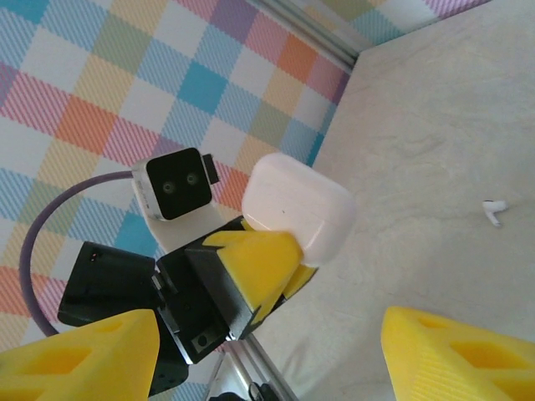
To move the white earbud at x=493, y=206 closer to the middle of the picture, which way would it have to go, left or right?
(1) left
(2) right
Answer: 1
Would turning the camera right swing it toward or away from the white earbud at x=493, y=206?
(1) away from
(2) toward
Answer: 2
